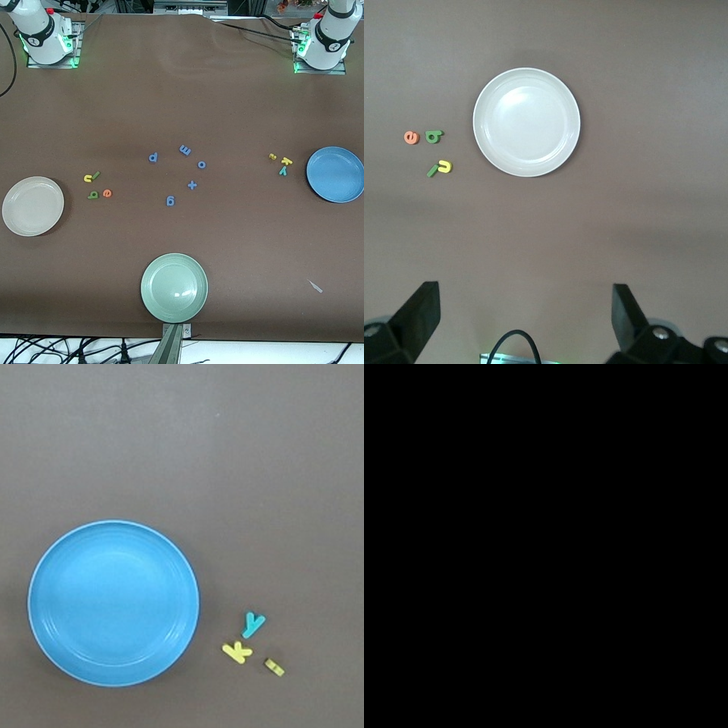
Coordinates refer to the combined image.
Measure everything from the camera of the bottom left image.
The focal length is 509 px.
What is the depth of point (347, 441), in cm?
59.4
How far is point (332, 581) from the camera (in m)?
0.617
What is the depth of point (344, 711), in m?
0.640
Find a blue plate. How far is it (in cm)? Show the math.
Location: (113, 605)
Edges: (28, 603), (199, 603)
Apparent span = 199 - 28 = 171 px
True span: about 19.9 cm
Distance = focal length * true span / apparent span = 509 * 19.9 / 171 = 59.2 cm
